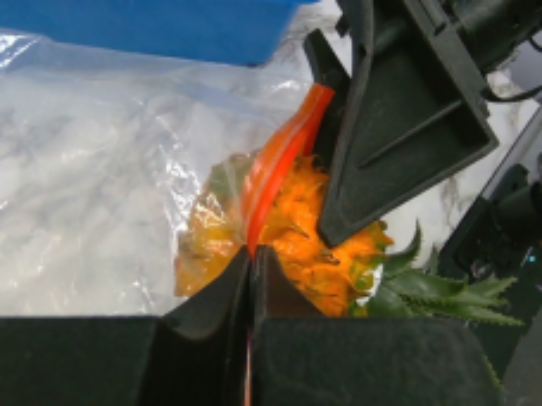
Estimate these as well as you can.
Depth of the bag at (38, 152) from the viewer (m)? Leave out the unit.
0.350
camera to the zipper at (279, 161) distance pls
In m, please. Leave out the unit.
0.158
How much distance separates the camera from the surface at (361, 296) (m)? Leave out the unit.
0.164
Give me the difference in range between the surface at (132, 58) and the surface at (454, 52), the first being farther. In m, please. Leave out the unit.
0.263
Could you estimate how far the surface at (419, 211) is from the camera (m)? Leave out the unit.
0.437
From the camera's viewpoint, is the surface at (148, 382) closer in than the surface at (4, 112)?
yes
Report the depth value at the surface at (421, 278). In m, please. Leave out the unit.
0.191
